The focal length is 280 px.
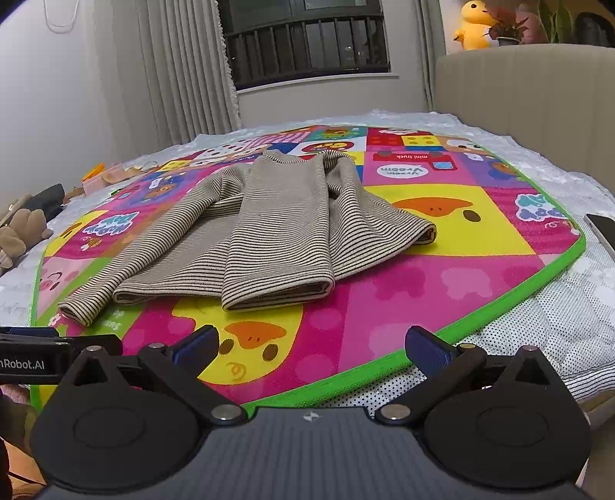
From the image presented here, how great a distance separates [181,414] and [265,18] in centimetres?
254.1

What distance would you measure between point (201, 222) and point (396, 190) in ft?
0.895

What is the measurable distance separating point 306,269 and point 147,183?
675 millimetres

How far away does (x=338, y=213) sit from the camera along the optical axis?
271 mm

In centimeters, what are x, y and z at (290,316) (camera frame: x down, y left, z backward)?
(4.1, 1.5, -20.8)

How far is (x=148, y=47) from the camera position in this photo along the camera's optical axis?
5.117ft

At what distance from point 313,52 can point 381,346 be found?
2.382 meters

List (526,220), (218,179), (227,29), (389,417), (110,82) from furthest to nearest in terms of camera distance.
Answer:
(227,29) > (110,82) > (218,179) > (526,220) > (389,417)

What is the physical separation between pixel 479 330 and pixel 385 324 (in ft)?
0.227

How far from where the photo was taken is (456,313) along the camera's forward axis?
0.184 m

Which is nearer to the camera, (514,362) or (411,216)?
(514,362)

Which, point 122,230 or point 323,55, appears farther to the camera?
point 323,55

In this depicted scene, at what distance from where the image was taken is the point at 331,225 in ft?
0.895

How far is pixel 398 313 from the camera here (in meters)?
0.194

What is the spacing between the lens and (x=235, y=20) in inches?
64.95

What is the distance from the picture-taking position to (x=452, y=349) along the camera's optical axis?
8.9 cm

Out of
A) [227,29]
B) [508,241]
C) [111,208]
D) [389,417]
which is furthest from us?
[227,29]

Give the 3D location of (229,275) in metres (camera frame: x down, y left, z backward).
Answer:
(0.012, 0.066, -0.229)

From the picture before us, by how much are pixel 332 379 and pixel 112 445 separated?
13.5cm

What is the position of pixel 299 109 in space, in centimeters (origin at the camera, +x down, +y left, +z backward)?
(-117.7, 8.5, -200.9)

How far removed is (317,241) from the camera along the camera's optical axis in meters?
0.246

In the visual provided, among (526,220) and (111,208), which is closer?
(526,220)

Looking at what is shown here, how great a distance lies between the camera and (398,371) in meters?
0.158
